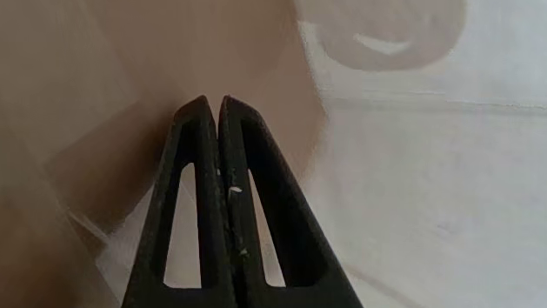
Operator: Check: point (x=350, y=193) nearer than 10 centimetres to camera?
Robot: No.
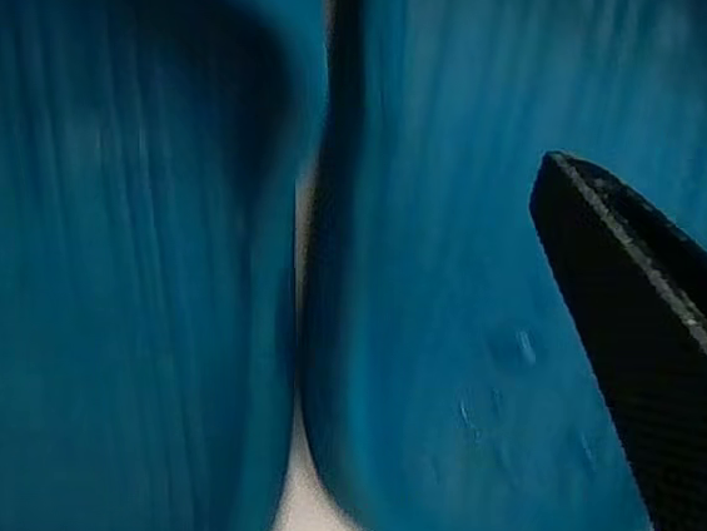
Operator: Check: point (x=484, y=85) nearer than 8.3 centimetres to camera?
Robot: No.
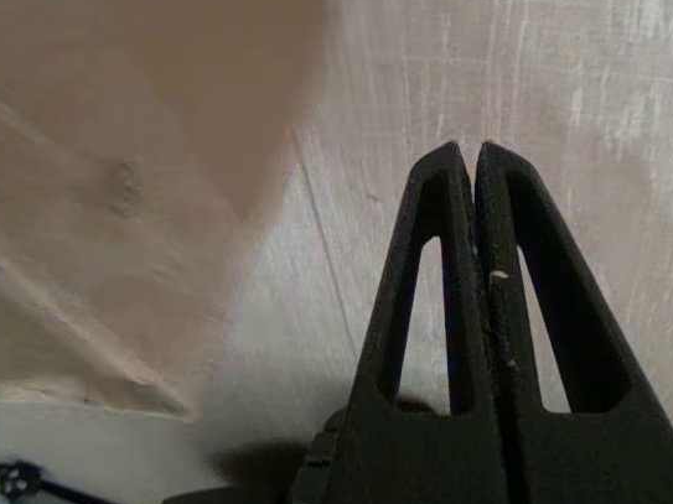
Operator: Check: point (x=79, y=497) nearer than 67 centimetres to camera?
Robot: No.
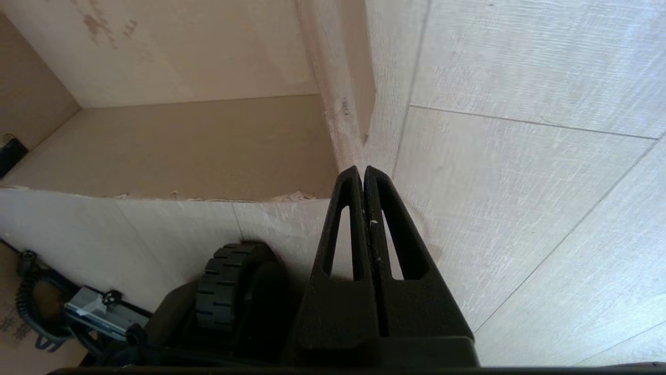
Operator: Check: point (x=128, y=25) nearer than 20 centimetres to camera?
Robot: No.
